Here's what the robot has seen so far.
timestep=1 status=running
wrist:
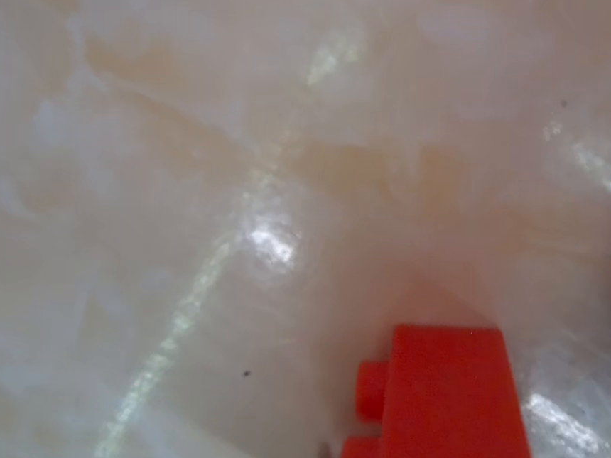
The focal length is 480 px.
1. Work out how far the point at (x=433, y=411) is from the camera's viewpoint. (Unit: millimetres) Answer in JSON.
{"estimate_mm": 65}
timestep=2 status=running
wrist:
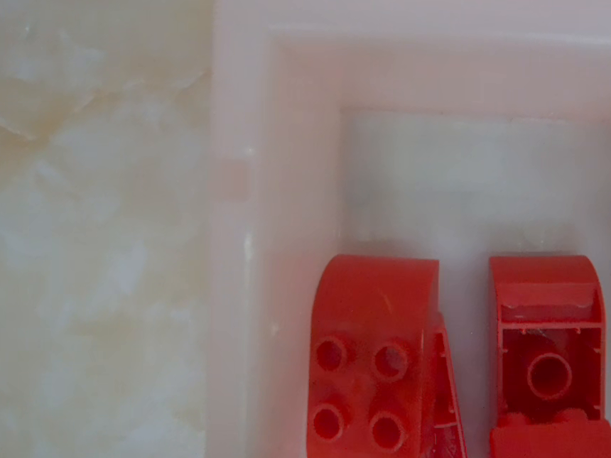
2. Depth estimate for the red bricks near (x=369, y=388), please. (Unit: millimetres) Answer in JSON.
{"estimate_mm": 123}
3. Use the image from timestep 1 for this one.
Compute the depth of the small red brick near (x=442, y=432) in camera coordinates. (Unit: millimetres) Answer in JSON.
{"estimate_mm": 61}
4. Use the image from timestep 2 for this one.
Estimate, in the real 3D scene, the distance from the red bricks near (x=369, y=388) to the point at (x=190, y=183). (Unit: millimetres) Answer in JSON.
{"estimate_mm": 96}
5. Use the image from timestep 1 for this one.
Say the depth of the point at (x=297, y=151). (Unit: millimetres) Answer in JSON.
{"estimate_mm": 77}
